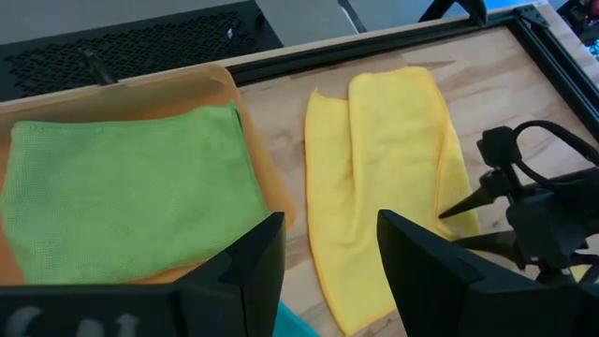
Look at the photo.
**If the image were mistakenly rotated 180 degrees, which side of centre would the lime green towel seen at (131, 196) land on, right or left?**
Right

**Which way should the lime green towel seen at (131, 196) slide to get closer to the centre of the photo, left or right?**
Right

